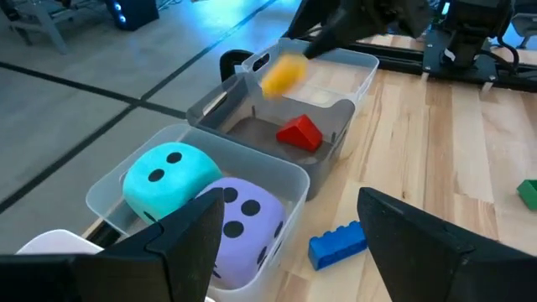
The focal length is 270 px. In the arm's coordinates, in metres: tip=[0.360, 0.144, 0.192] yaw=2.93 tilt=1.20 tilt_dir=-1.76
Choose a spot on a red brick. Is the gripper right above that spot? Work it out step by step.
Red brick: pixel (299, 132)
Going straight down, the gripper lands: below the image
Error right in the image ≈ 0.022 m
Error up in the image ≈ 0.246 m
Image right, in the arm's axes = (cos(yaw), sin(yaw)) = (cos(2.93), sin(2.93)) = (-0.978, 0.210)
Image up, in the arm's axes = (-sin(yaw), cos(yaw)) = (-0.210, -0.978)
Move = error right · image right + error up · image up = 0.022 · (-0.978, 0.210) + 0.246 · (-0.210, -0.978) = (-0.073, -0.236) m
New position = tip + move = (0.360, 0.144) + (-0.073, -0.236) = (0.287, -0.092) m
Length of the move = √((-0.073)² + (-0.236)²) = 0.247 m
Lined up (within 0.02 m)? 0.247 ≥ 0.02, so no
